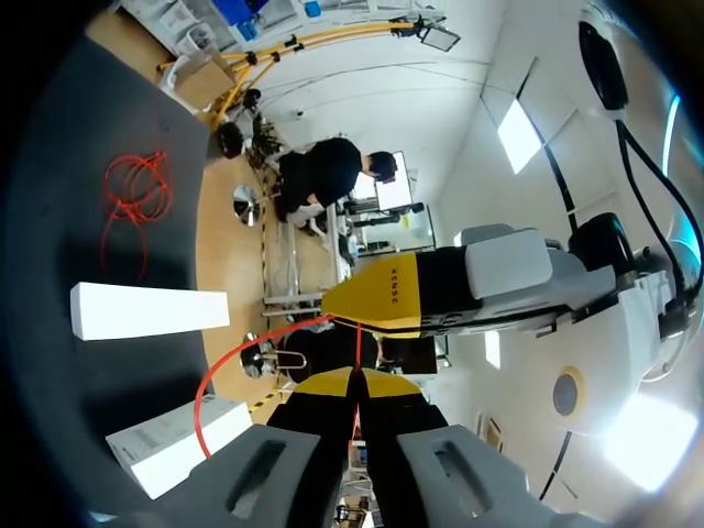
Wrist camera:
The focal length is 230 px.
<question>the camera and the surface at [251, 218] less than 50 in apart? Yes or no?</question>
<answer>No</answer>
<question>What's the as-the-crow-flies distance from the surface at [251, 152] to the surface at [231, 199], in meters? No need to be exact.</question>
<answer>Approximately 0.62 m.</answer>
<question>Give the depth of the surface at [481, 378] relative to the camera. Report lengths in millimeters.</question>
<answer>Its depth is about 3527 mm.</answer>
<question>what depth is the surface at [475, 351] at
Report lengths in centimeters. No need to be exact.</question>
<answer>389 cm or so.</answer>
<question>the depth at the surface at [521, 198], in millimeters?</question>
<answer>The camera is 1891 mm from the surface at [521, 198].</answer>
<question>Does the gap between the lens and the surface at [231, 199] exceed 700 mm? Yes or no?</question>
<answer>Yes</answer>
